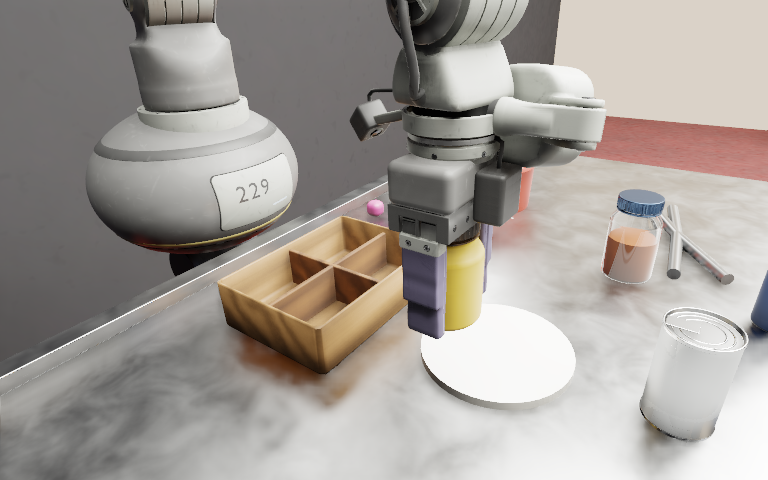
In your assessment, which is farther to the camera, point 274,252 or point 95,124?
point 95,124

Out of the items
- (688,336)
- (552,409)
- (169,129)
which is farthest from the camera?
(169,129)

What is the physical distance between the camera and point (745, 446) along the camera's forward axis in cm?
38.5

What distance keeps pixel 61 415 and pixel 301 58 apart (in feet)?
5.797

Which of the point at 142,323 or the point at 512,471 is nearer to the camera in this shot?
the point at 512,471

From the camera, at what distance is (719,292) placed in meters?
0.581

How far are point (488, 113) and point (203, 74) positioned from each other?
1.730 ft

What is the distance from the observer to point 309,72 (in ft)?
6.591

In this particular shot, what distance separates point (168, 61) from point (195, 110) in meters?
0.074

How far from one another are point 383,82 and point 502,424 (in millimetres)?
2241

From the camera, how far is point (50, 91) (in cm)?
127.7

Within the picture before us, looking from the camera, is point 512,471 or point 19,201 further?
point 19,201

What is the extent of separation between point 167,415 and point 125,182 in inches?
14.63

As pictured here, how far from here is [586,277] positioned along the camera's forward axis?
624 mm

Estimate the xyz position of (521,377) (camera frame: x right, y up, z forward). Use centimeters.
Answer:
(13.1, -13.1, 45.2)

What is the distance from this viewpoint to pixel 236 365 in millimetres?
496

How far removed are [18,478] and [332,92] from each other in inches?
77.39

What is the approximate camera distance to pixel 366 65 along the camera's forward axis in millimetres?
2294

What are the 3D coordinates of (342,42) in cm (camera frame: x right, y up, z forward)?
(-18.6, 88.6, 212.5)

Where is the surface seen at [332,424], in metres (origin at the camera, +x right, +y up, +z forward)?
(-0.046, -0.164, 0.422)

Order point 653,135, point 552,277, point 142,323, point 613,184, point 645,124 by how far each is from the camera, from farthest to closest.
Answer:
point 645,124 > point 653,135 > point 613,184 > point 552,277 > point 142,323

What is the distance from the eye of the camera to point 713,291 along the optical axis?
0.584m

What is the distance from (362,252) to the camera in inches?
24.03
